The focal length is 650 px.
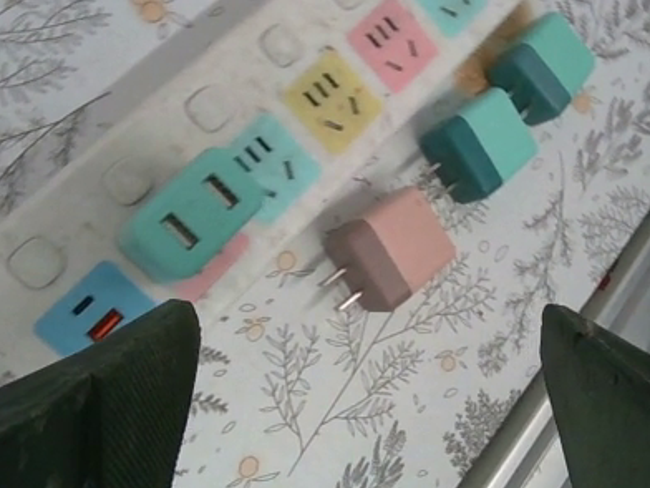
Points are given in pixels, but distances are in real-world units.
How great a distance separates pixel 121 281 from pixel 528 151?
0.656 ft

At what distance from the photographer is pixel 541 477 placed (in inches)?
13.22

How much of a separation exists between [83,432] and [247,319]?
19.0 centimetres

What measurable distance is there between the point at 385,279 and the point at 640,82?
9.01 inches

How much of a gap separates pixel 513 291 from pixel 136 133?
0.669 ft

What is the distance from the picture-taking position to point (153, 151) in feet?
0.800

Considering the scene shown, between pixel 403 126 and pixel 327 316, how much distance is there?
10.1 cm

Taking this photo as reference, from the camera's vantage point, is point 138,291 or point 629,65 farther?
point 629,65

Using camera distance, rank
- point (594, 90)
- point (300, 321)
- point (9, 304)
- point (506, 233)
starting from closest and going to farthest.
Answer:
point (9, 304) < point (300, 321) < point (506, 233) < point (594, 90)

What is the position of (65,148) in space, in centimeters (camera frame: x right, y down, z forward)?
(-10.2, -3.8, 26.1)

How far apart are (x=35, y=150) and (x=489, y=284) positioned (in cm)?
21.9

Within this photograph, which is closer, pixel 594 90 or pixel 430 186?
pixel 430 186

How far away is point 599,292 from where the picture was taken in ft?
1.185

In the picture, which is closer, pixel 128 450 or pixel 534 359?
pixel 128 450

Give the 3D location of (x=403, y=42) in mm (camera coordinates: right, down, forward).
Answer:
(36, -90, 288)

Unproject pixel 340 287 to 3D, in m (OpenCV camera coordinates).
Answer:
(0.008, 0.020, 0.301)

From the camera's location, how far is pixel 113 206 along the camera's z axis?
23.7 cm

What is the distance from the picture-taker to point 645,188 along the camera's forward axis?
1.246 ft

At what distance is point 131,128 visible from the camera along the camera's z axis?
242mm

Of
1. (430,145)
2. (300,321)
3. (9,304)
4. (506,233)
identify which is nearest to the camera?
(9,304)

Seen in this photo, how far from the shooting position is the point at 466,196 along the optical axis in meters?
0.315

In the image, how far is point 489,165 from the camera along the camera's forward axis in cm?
30.5

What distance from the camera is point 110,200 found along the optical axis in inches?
9.32
